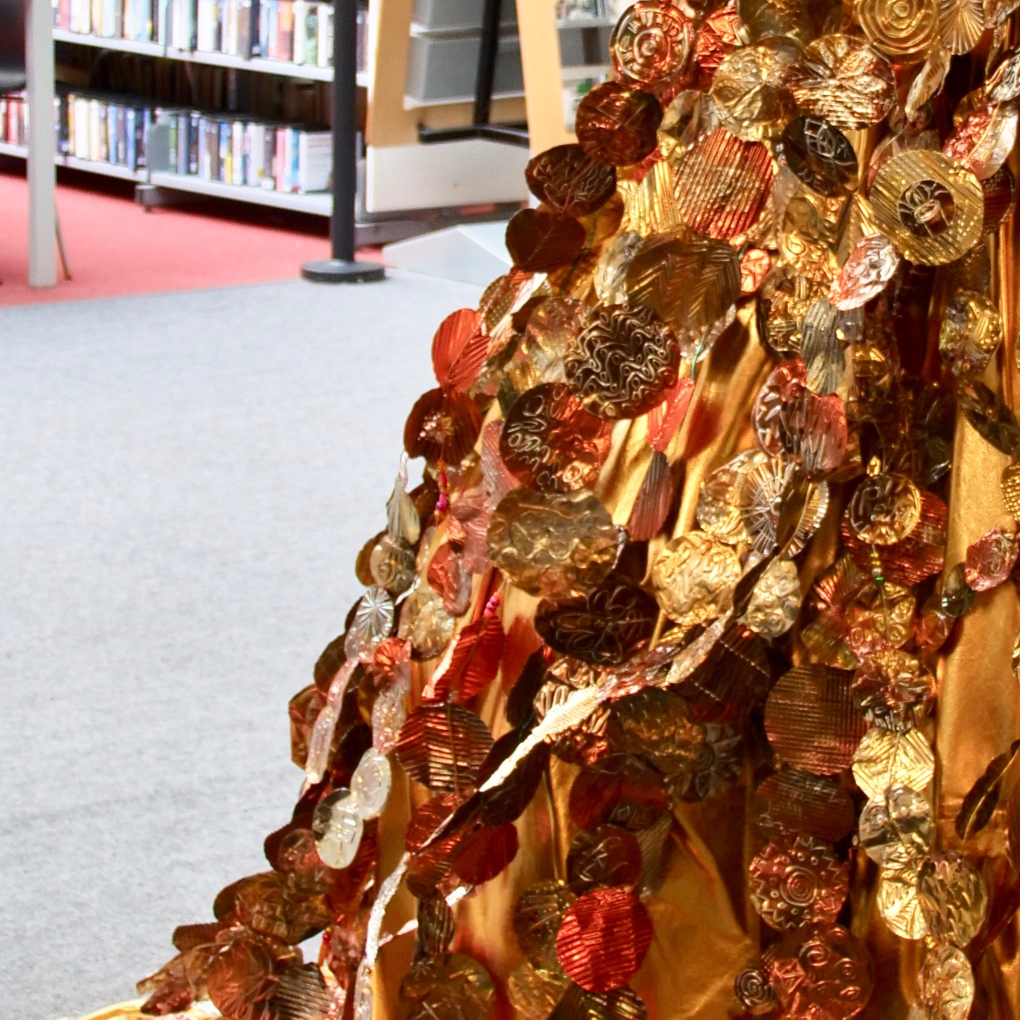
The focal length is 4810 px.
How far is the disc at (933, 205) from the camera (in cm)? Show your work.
Edges: (925, 144), (925, 266)
True size ≈ 9.3 cm
Size in the image = 266 − 144 = 122 px
Depth = focal length × true size / size in the image = 4810 × 9.3 / 122 = 366.7 cm
